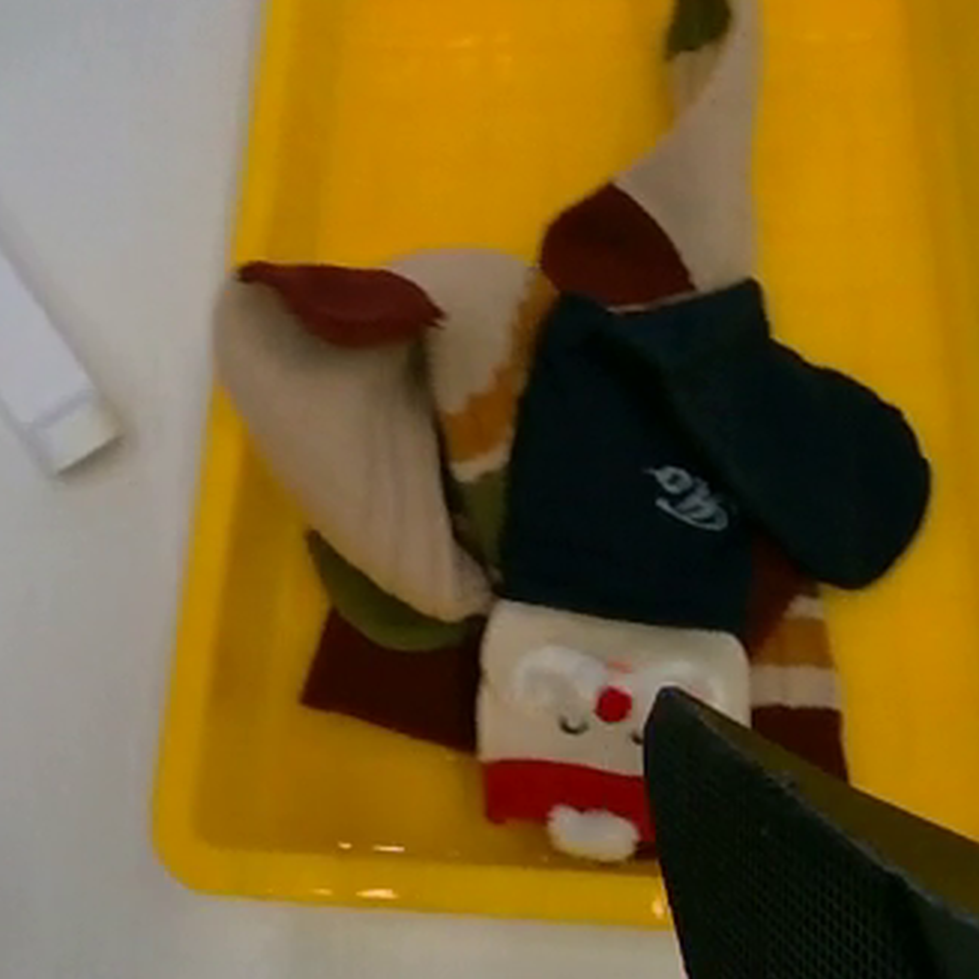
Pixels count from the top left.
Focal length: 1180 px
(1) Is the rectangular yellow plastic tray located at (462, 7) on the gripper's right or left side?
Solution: Right.
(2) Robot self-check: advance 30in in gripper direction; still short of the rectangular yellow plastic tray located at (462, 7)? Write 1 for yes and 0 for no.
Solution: 0
